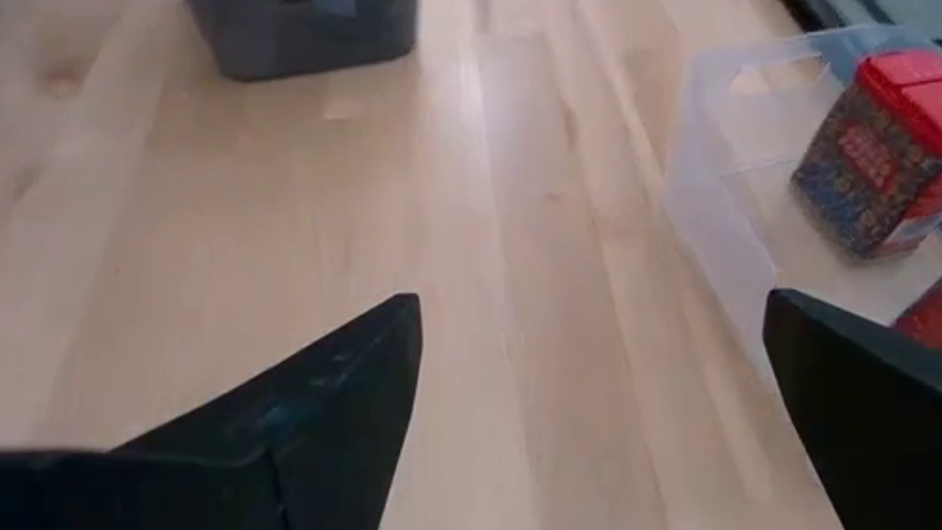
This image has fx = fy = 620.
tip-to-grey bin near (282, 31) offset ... 155mm to the left, 34mm up and 267mm forward
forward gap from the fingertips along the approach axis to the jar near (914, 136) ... 166mm
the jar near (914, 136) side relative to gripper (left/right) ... Right
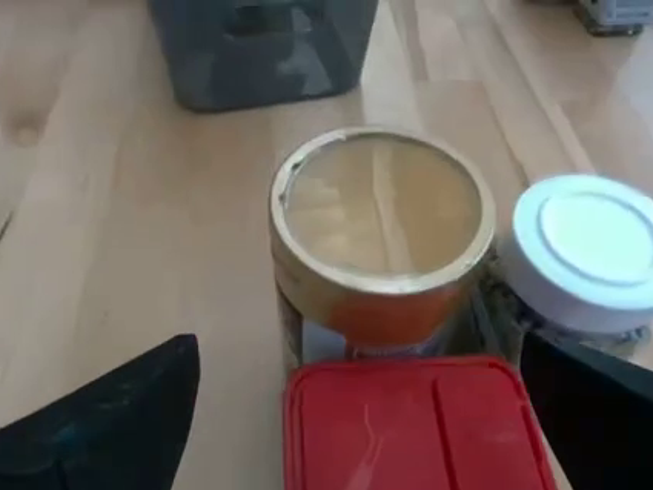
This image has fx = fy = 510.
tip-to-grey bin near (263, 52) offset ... 38mm to the left, 75mm up and 218mm forward
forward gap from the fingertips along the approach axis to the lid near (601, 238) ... 28mm
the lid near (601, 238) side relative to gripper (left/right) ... Right
